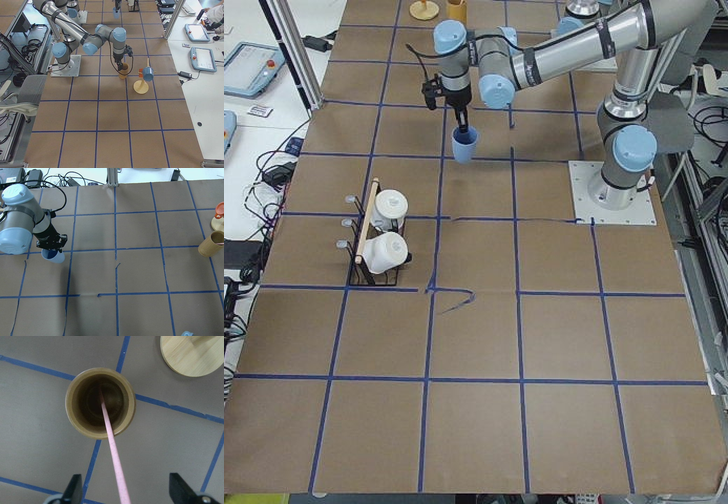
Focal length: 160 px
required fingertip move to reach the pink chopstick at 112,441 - left by 12 mm, up by 33 mm, forward by 20 mm
